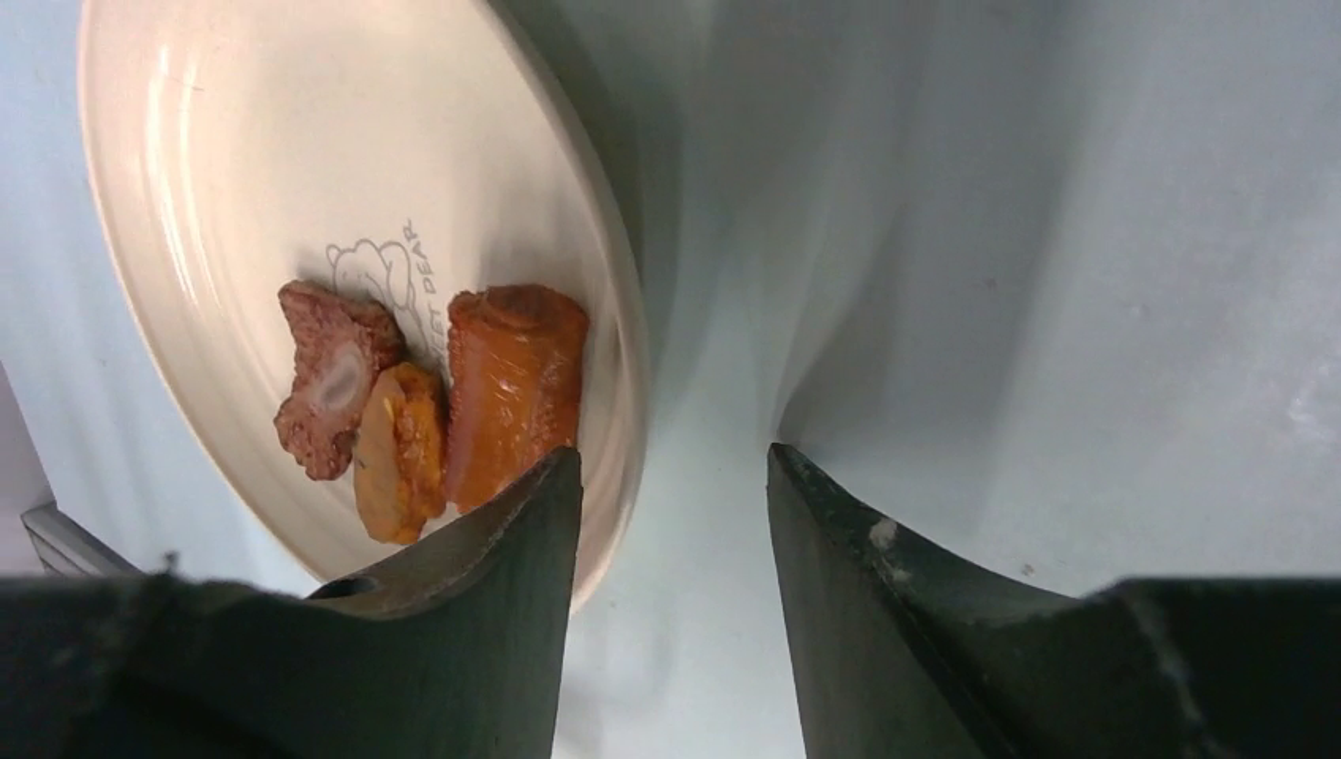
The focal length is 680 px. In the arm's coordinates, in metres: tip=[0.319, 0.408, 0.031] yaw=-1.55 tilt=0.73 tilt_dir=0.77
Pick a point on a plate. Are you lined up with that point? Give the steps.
Plate: pixel (337, 143)
Spot straight below the gripper: (673, 460)
Offset right in the image ≈ -0.108 m
Offset up in the image ≈ 0.064 m
Image right, in the arm's axes = (cos(yaw), sin(yaw)) = (cos(-1.55), sin(-1.55)) = (0.021, -1.000)
Image up, in the arm's axes = (-sin(yaw), cos(yaw)) = (1.000, 0.021)
Move = offset right × image right + offset up × image up = -0.108 × (0.021, -1.000) + 0.064 × (1.000, 0.021) = (0.062, 0.109) m
New position = tip + move = (0.319, 0.408) + (0.062, 0.109) = (0.381, 0.517) m
Distance to move = √(0.062² + 0.109²) = 0.125 m
Lined up (within 0.02 m)? 0.125 ≥ 0.02, so no
